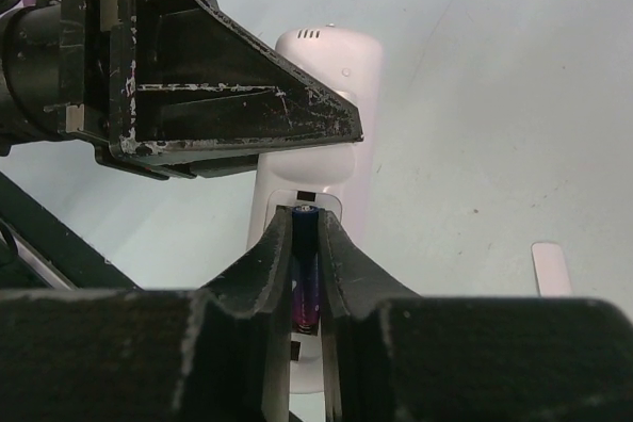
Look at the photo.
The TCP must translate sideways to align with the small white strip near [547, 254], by 8.9 inches to the right.
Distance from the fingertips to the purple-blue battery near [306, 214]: 0.3 inches.
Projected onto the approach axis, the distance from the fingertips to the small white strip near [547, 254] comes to 4.2 inches.
